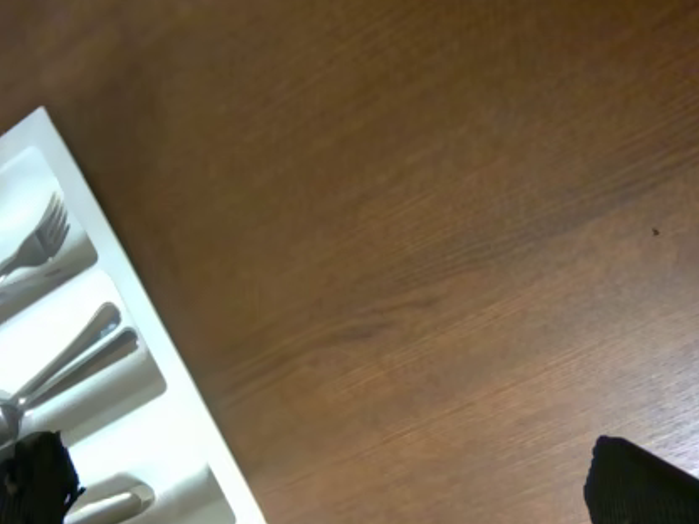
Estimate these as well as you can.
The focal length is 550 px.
distance the surface at (635,454) to the spoon near (46,383) - 18 inches
the surface at (335,291) z-depth - 16 inches
the fork near (2,272) distance from lens - 17 inches
greater camera distance (the spoon near (46,383), the surface at (635,454)) - The spoon near (46,383)
depth to the surface at (439,402) - 15 inches
the surface at (288,387) camera depth - 16 inches
lens-to-surface at (355,220) distance - 15 inches
the fork near (2,272) to the surface at (268,509) dist - 11 inches
